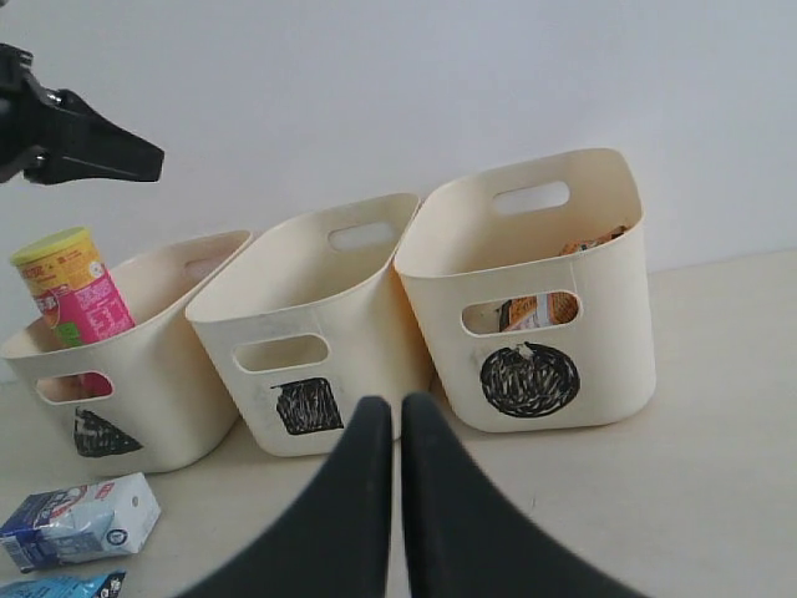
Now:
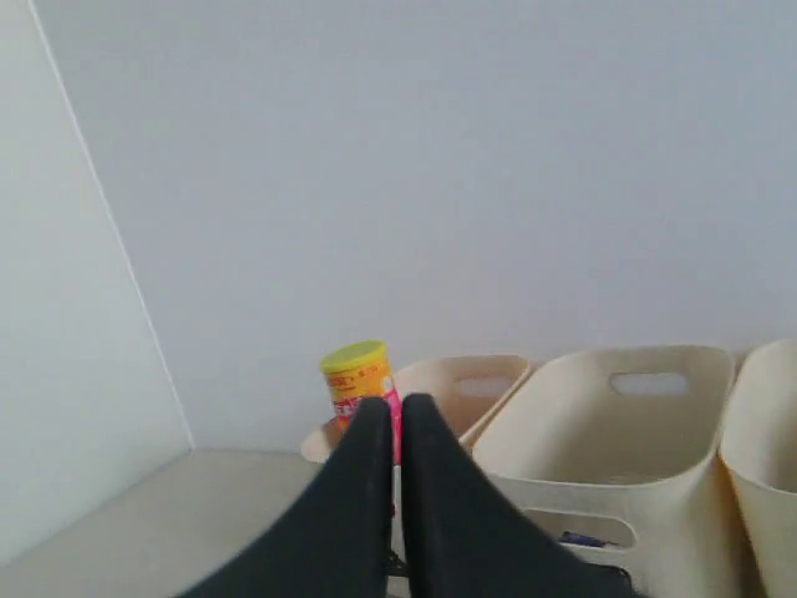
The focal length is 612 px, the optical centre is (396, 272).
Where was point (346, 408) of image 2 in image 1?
[49, 299]
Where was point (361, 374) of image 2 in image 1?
[61, 260]
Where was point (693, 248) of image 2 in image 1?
[380, 102]
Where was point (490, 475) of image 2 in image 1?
[200, 323]
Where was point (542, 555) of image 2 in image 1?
on the gripper
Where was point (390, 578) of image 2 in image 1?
[123, 456]
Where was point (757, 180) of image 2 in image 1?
[423, 31]
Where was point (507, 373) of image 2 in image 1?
[234, 247]
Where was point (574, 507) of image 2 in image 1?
[275, 333]
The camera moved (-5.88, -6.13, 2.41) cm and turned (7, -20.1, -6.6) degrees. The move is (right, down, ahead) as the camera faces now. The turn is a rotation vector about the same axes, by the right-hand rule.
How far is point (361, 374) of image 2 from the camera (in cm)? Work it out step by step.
Match in image 1: (61, 260)
Lens distortion: small
With the camera's turn undone = (61, 260) rotated by (-7, 20.1, 6.6) degrees = (302, 310)
Shift in y = 310 - 374 = -64 px
Pixels from centre = 310 - 272 = 38 px
Depth = (focal length * move down - pixels from centre * move ahead) / shift = (612 * (-6.13) - 38 * 2.41) / (-64) = (-3751.56 - 91.58) / (-64) = -3843.14 / (-64) = 60.0 cm
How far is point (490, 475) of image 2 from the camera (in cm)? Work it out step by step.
Match in image 1: (200, 323)
Lens distortion: small
With the camera's turn undone = (200, 323) rotated by (-7, 20.1, 6.6) degrees = (411, 386)
Shift in y = 386 - 475 = -89 px
Pixels from centre = 386 - 272 = 114 px
Depth = (focal length * move down - pixels from centre * move ahead) / shift = (612 * (-6.13) - 114 * 2.41) / (-89) = (-3751.56 - 274.74) / (-89) = -4026.3 / (-89) = 45.2 cm
